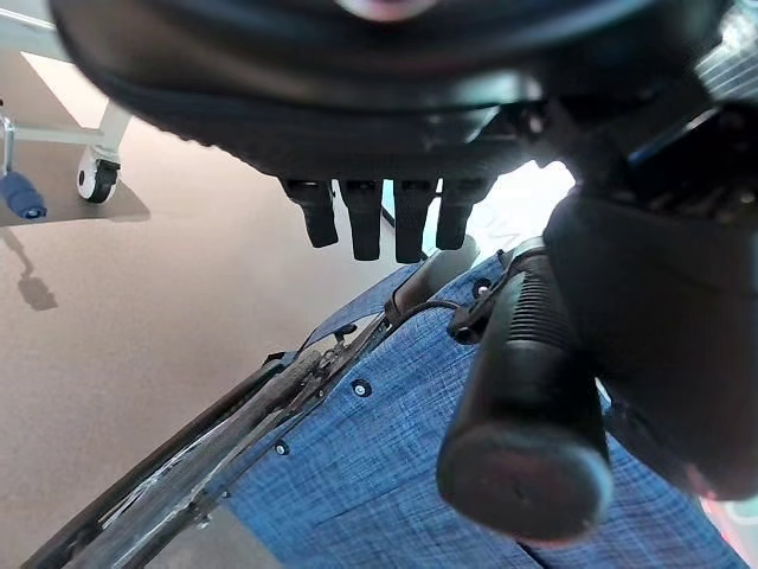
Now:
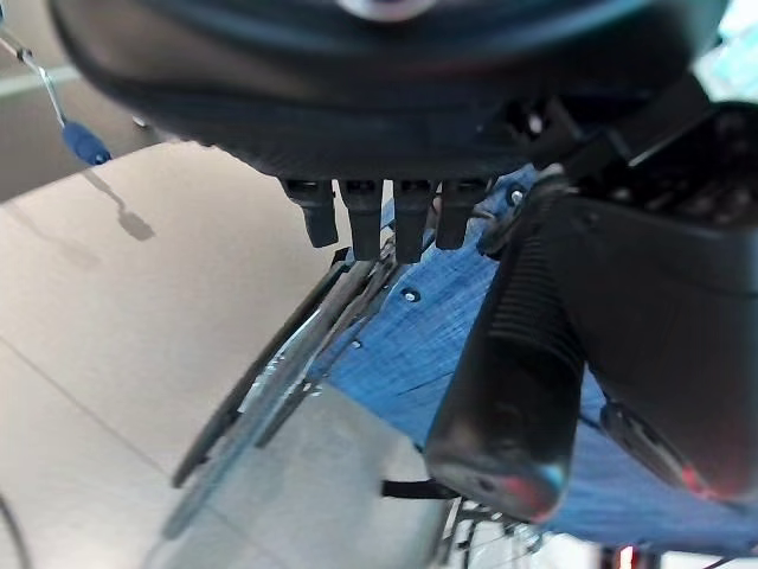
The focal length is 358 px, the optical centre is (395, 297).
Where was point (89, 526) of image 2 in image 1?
out of view
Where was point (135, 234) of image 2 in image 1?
[32, 301]
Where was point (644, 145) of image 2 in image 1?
on the gripper
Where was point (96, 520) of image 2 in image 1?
out of view
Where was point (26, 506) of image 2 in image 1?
out of view
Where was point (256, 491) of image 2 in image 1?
out of view
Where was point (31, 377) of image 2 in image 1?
out of view
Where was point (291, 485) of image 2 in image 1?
out of view
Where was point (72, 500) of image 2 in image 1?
out of view
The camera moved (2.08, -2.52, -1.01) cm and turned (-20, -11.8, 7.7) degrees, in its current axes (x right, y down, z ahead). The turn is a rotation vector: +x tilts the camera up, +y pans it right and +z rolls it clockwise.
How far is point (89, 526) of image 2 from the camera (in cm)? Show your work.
In image 1: out of view, so can't triangulate
Depth by eye ≈ 50.7 cm
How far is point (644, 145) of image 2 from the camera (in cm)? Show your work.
In image 1: it moves with the camera, so can't triangulate
Depth by eye ≈ 4.9 cm
